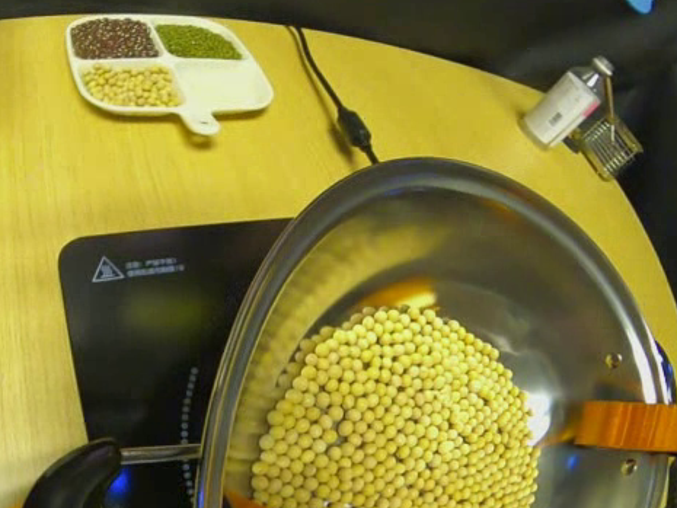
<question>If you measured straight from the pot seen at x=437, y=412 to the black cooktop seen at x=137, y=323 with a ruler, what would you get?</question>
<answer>14.7 centimetres</answer>
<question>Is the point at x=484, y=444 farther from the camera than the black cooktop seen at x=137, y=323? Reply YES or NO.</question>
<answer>YES</answer>
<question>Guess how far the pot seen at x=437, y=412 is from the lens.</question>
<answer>21.0 centimetres</answer>
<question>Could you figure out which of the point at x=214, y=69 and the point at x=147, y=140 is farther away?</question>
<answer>the point at x=214, y=69</answer>
